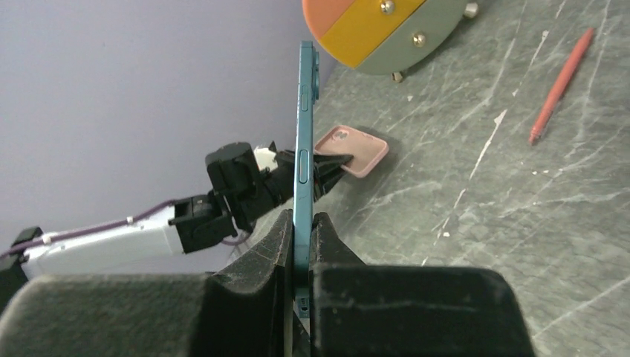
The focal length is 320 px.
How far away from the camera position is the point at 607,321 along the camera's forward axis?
26.4cm

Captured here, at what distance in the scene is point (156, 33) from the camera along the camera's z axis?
0.658 m

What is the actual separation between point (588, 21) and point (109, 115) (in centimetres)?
80.4

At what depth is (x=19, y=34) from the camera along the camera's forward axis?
579 mm

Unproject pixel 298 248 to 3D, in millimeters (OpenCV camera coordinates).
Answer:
(-7, 21, 97)

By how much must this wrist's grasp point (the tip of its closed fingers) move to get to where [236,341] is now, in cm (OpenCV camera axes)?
(-0.6, 0.3, -10.6)

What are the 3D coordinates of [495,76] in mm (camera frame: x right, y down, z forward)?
(241, -138, 442)

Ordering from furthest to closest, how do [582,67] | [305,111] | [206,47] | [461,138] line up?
[206,47] → [461,138] → [582,67] → [305,111]

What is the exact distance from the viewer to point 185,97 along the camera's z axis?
2.347 ft

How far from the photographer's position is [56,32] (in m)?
0.596

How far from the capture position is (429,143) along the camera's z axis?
486mm

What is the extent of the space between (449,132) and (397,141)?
0.095 meters

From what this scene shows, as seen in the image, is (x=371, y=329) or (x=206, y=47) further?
(x=206, y=47)

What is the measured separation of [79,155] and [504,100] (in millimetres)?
781

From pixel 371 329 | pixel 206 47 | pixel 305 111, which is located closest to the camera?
pixel 371 329

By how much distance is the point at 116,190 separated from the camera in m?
0.704

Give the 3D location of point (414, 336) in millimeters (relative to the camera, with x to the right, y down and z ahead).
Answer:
(9, 15, 30)

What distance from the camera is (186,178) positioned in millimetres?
762

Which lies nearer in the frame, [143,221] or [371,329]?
[371,329]

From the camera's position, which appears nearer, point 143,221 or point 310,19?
point 143,221

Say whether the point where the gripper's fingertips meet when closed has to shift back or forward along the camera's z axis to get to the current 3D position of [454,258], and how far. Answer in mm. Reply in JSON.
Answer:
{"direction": "forward", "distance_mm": 239}

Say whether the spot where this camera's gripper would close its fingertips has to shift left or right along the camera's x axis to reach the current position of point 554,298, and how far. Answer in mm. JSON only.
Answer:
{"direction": "right", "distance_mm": 224}

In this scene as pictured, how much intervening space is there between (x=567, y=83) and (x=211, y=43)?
65.4 centimetres

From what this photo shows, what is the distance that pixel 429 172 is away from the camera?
46.6 centimetres

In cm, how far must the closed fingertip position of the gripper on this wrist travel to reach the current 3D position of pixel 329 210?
47.1

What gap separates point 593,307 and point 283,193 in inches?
15.02

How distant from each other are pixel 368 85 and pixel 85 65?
1.850ft
